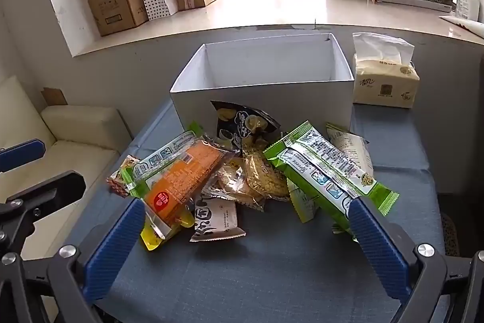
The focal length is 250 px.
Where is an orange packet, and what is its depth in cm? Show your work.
Position in the image: (188, 173)
Opposite edges: (155, 213), (210, 144)
Apparent size = sqrt((210 - 155)^2 + (213 - 144)^2) = 88 px
True size: about 12.5 cm
Depth = focal length * true size / apparent size = 250 * 12.5 / 88 = 35.5 cm
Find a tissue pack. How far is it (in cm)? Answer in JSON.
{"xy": [387, 80], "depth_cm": 40.9}
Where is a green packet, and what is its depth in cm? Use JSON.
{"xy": [309, 161], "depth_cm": 26.7}
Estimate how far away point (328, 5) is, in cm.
64.6
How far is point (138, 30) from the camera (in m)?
0.80
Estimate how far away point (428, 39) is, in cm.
43.1
